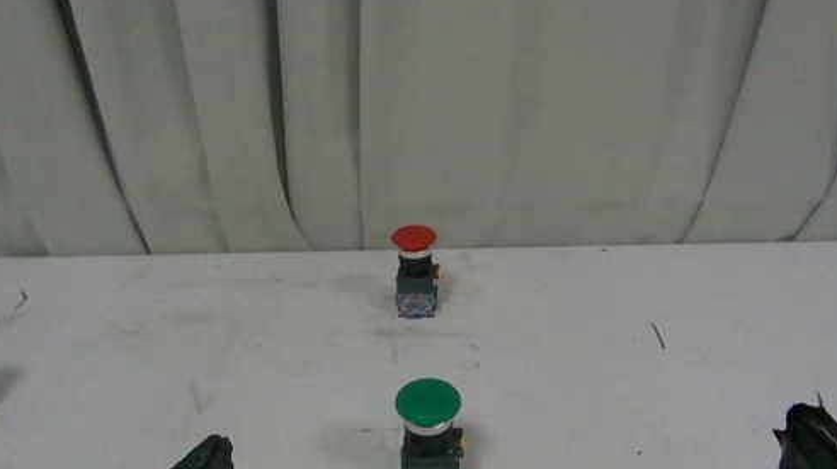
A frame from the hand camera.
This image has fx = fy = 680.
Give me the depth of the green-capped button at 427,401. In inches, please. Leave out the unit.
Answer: 15.4
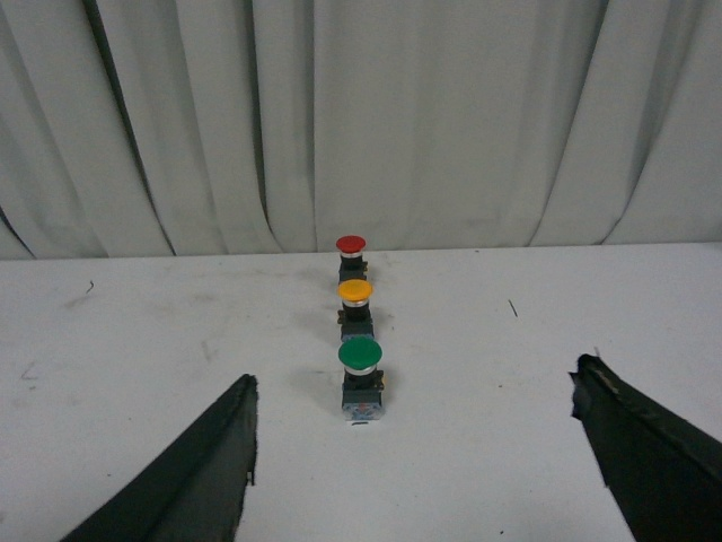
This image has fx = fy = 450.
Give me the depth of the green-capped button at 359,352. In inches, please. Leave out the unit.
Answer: 15.4
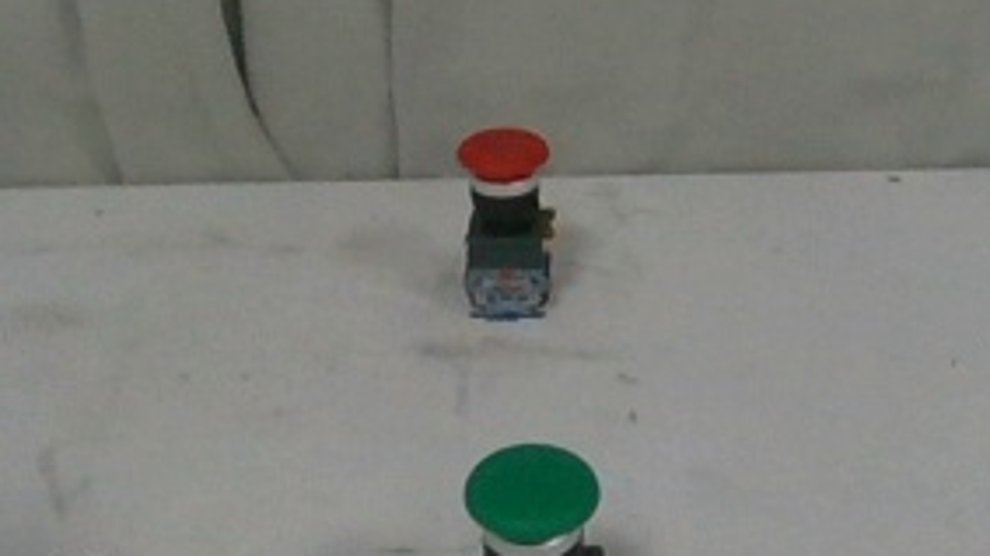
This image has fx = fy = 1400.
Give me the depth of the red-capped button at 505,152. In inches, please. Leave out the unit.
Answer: 22.8
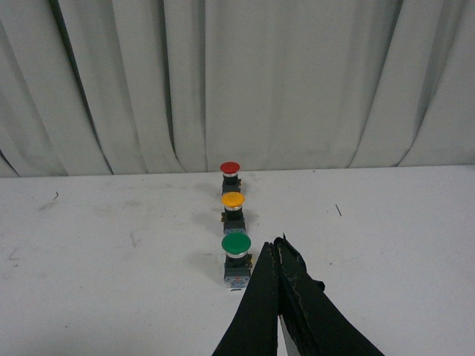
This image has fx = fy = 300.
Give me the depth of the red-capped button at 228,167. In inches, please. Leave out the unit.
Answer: 22.4
